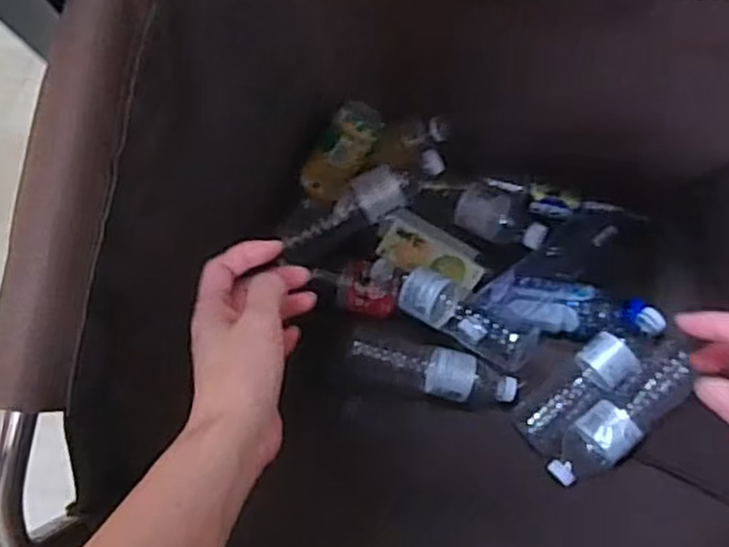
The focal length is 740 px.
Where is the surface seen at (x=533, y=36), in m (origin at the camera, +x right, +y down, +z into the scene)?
(0.218, -0.307, 0.977)

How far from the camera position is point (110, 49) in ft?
1.346

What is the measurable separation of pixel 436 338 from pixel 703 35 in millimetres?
470

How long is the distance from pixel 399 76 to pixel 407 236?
233 millimetres

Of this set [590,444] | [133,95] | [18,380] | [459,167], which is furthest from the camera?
[459,167]

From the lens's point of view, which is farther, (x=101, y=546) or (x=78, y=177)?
(x=78, y=177)

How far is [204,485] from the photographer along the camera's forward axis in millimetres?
345

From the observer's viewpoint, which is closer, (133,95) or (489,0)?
(133,95)

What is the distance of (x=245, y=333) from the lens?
378 millimetres

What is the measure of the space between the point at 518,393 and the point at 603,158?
332 millimetres

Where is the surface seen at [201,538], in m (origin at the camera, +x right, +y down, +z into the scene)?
(-0.077, 0.126, 0.345)

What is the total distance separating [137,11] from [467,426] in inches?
27.83

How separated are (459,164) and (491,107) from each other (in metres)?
0.089

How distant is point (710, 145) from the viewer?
0.928m

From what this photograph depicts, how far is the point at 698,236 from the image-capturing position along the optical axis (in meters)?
0.969

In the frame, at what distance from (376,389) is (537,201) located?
1.095 ft

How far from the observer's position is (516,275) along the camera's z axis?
964 mm

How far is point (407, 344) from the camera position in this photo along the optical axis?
94.7cm

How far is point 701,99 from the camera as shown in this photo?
915mm

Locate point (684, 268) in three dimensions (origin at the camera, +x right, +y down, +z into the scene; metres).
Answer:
(0.413, -0.006, 0.992)

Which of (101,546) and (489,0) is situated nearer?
(101,546)

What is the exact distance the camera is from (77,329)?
16.14 inches

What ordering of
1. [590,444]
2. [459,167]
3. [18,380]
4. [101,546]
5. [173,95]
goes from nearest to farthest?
[101,546] → [18,380] → [173,95] → [590,444] → [459,167]
